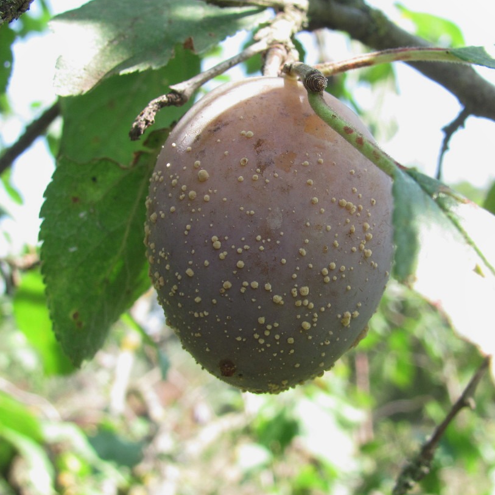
A grasp on the plum seen at (266, 235) requires a jaw opening of about 0.033m.
The object referred to as the twig seen at (262, 44) is roughly 0.031m long.
Of the green leaf seen at (92, 248) and the plum seen at (266, 235), the one farther from the camera is the green leaf.
The Euclidean distance from the plum seen at (266, 235) to the green leaf seen at (92, 248) measures 0.038m.
